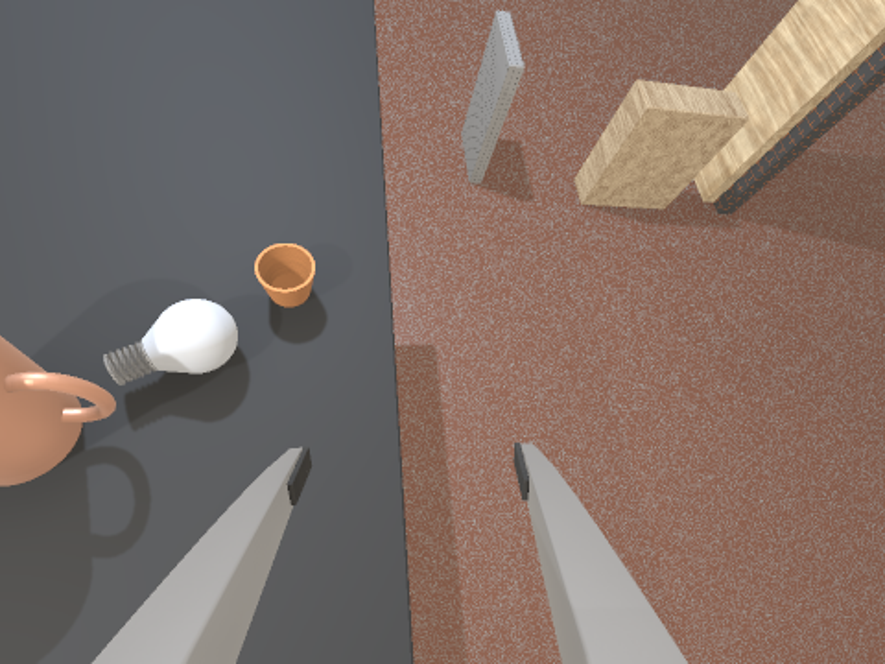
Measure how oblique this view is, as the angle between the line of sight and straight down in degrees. 28
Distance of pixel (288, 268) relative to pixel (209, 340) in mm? 108
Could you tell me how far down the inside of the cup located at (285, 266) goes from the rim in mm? 35
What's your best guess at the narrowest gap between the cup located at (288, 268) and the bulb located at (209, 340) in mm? 34
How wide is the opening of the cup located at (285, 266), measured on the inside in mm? 43
